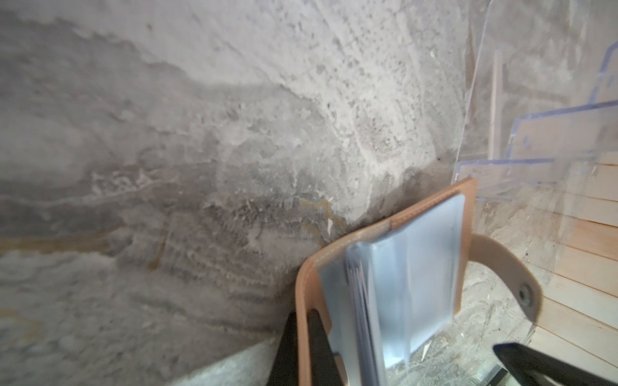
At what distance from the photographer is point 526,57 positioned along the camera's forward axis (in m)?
0.145

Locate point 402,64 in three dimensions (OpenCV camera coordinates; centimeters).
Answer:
(4.2, -5.3, 9.1)

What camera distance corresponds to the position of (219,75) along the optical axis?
0.059 meters

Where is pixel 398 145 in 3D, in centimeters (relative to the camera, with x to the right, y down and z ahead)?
(4.6, -2.3, 10.3)

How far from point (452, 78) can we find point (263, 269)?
0.416 feet

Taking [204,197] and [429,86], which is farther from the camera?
[429,86]

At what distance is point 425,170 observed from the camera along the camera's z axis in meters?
0.120

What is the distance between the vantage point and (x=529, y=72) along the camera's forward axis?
0.503 feet

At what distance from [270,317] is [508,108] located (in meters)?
0.199

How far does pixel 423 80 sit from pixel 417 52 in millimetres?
12

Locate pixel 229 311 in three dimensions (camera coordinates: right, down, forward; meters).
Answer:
(-0.027, 0.039, 0.080)

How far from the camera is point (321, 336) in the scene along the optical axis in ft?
0.252

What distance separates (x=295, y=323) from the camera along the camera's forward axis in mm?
85

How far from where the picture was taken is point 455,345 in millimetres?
237

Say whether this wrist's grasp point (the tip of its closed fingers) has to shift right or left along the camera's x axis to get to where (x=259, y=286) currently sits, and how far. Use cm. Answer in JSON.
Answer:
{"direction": "left", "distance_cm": 1.7}

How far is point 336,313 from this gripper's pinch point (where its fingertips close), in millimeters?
22

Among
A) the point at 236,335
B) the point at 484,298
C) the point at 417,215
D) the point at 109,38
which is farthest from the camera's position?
the point at 484,298

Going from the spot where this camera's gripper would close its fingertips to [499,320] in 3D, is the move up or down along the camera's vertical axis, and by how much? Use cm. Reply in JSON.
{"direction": "down", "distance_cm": 11.7}

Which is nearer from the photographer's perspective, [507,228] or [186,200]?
[186,200]

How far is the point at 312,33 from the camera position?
6.9 centimetres

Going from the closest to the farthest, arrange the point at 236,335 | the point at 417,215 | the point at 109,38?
1. the point at 109,38
2. the point at 236,335
3. the point at 417,215

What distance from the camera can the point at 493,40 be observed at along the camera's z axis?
0.121 meters

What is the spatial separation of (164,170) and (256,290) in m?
0.051

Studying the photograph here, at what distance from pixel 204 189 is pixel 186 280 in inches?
1.12

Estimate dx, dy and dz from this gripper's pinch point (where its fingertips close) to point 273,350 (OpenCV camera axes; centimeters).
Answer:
(-1.4, 1.3, 0.1)

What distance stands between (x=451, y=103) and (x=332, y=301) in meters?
0.116

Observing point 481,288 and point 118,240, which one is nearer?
point 118,240
